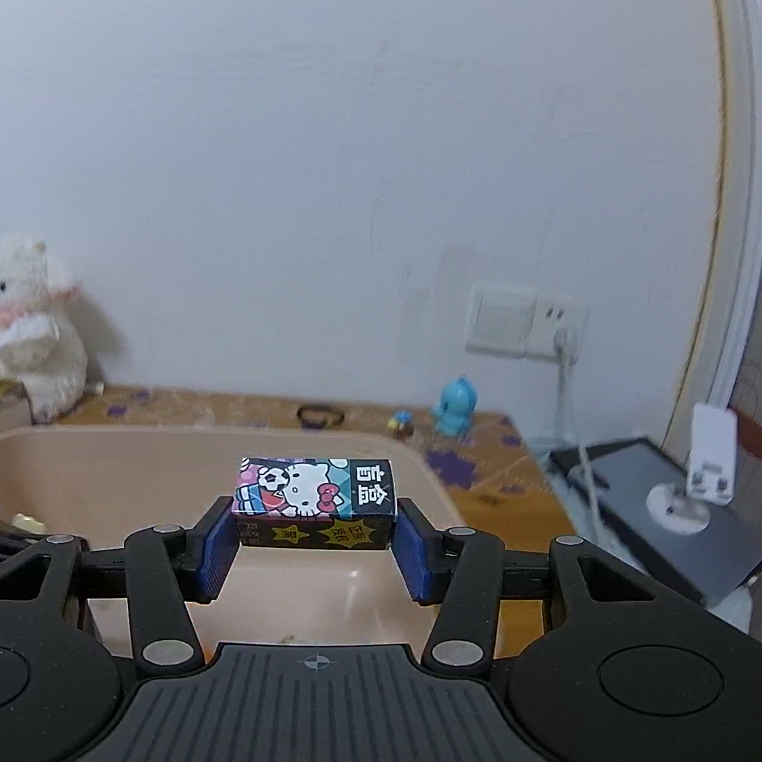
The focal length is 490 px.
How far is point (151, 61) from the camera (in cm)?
47.9
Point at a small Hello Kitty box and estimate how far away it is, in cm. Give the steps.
Pixel: (291, 503)
Opposite edges: (234, 501), (395, 504)
Apparent span = sqrt((395 - 234)**2 + (504 - 501)**2) = 161 px
Real span ~ 4.2 cm
Depth = focal length * real span / apparent span = 490 * 4.2 / 161 = 12.8 cm
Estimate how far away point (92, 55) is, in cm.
47.0
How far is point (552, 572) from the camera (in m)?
0.081
